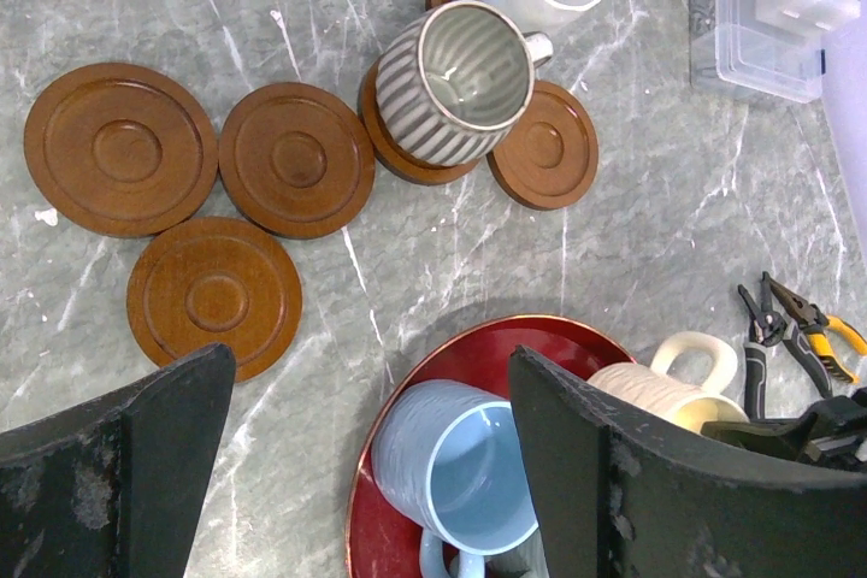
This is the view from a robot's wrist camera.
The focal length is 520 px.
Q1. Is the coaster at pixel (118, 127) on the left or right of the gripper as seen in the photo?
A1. Left

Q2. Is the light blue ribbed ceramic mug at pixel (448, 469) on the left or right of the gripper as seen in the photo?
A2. Right

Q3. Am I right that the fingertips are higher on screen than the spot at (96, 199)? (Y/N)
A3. N

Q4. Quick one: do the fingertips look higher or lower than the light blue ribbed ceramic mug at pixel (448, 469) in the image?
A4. Higher

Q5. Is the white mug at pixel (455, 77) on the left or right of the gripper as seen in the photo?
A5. Right

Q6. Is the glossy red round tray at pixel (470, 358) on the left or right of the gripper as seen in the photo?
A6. Right

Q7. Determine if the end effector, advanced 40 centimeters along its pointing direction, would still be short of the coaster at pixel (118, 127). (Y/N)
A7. N

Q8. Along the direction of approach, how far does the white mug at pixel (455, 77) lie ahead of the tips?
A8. ~283 millimeters

